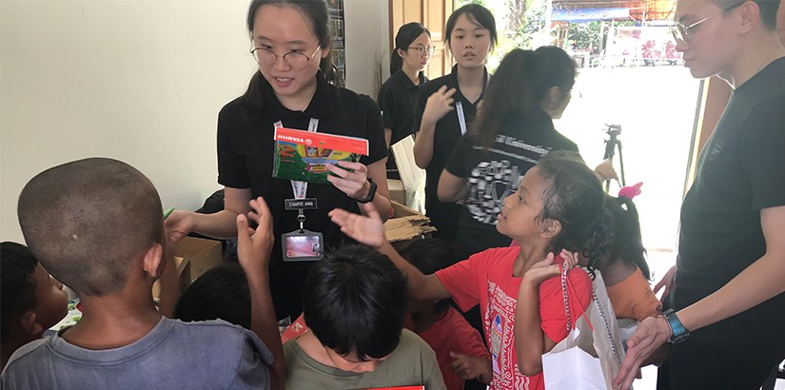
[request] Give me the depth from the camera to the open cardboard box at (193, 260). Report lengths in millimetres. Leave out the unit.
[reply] 1826
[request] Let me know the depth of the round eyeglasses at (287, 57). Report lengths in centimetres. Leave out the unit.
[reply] 131.2
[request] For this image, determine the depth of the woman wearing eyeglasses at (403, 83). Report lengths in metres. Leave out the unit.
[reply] 2.669
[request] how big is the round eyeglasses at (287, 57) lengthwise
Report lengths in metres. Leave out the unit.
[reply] 0.125
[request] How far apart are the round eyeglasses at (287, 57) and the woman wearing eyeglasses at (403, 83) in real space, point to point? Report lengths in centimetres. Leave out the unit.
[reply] 139.6
